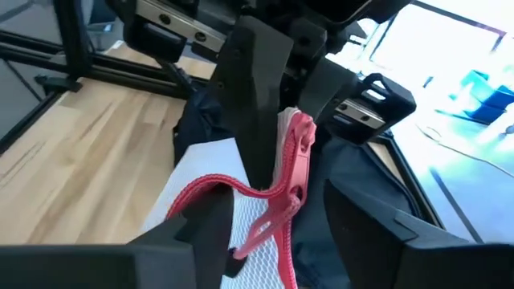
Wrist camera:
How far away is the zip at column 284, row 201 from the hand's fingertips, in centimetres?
Approx. 1.4 centimetres.

